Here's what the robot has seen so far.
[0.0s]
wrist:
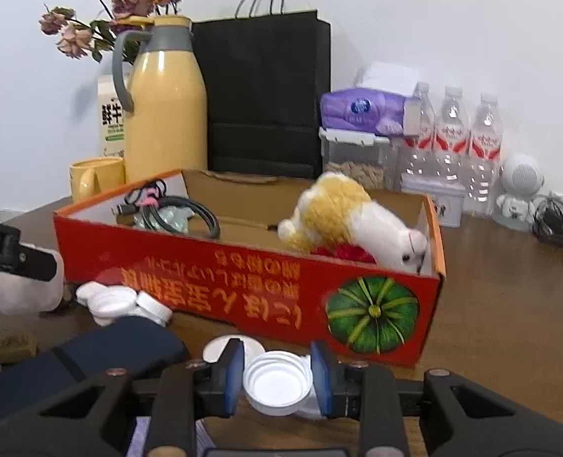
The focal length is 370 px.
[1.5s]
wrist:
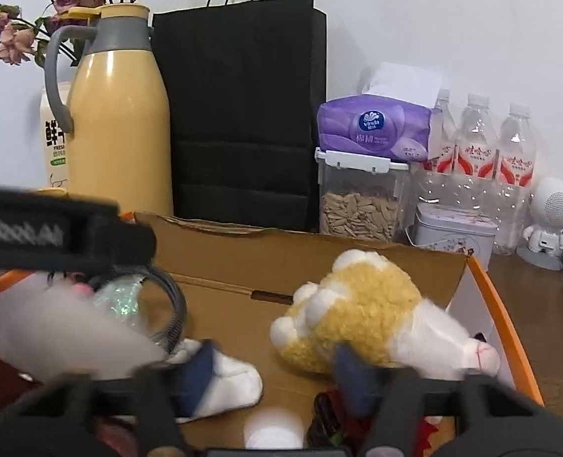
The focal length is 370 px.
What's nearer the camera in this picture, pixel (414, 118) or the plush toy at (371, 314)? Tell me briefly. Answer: I'd say the plush toy at (371, 314).
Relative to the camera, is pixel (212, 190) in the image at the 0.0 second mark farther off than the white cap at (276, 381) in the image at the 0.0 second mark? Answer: Yes.
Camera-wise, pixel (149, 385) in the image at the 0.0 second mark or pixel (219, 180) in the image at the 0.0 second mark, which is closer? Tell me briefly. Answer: Pixel (149, 385) in the image at the 0.0 second mark sits closer.
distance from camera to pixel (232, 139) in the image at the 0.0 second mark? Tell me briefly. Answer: Close to 641 millimetres.
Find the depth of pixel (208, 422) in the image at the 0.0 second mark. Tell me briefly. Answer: It's roughly 180 millimetres from the lens.
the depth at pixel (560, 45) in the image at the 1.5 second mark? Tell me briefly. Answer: Approximately 401 millimetres.
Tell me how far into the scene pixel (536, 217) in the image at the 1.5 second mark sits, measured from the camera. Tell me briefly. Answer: I'd say 464 millimetres.
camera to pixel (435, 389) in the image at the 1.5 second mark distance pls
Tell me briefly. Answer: It's roughly 82 millimetres from the lens.
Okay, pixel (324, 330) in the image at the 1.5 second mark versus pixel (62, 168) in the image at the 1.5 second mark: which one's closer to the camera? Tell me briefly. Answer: Pretty sure it's pixel (324, 330) in the image at the 1.5 second mark.
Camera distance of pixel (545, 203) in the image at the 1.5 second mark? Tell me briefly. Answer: It's roughly 435 millimetres from the lens.
